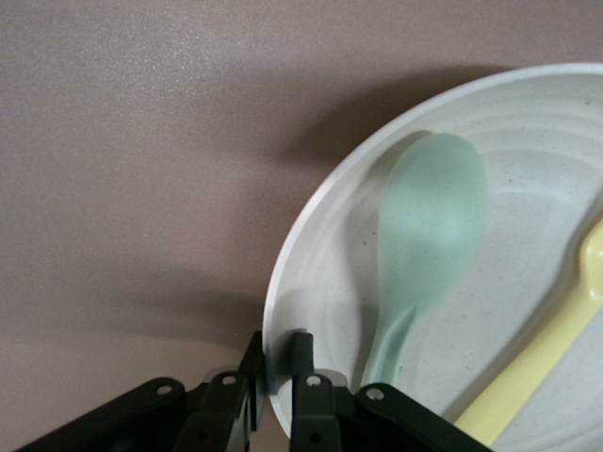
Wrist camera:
How far does the plate at x=527, y=141 sit from the fork at x=551, y=344 in millimeters? Answer: Approximately 90 mm.
Quick check: how far is the spoon at x=428, y=226 from pixel x=314, y=244 in millimeters? Answer: Approximately 43 mm.
Is the spoon at x=428, y=226 less than 200 mm away from where the picture was taken? (Y/N) Answer: Y.
Determine whether the fork at x=551, y=344 is positioned farther from the camera than the plate at x=527, y=141. (Y/N) Answer: Y.
Which is at a greater distance from the camera, pixel x=86, y=163 or pixel x=27, y=409? Answer: Pixel x=27, y=409.
